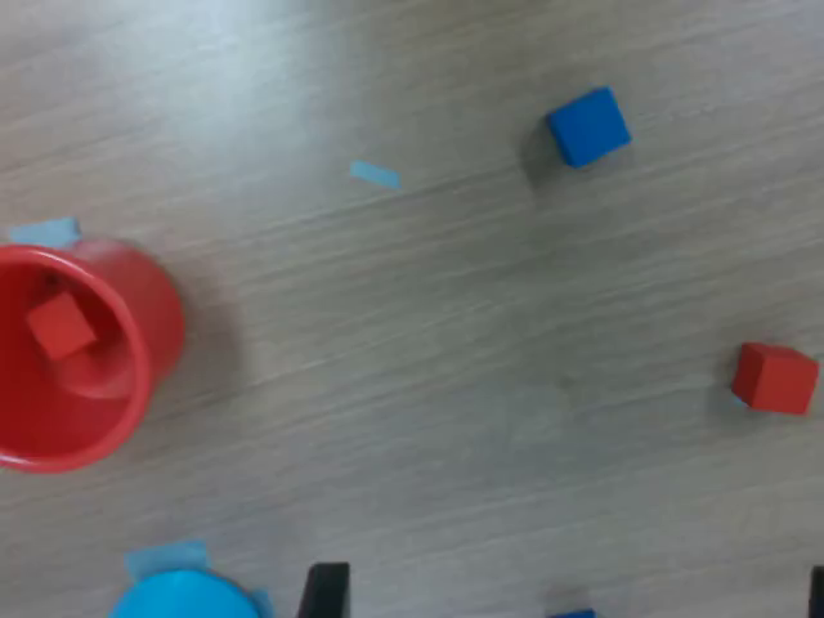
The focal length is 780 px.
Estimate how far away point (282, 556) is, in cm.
41.5
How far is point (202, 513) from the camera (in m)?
0.411
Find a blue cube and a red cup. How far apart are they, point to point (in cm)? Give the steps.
Blue cube: at (587, 128), depth ≈ 33.4 cm
Red cup: at (93, 327), depth ≈ 35.5 cm
Offset across the image ≈ 23.3 cm
Depth offset = 35.5 − 33.4 = 2.1 cm
Straight-line distance = √(offset across the image² + depth offset²) = √(23.3² + 2.1²) = 23.4 cm
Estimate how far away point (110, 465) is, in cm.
40.6
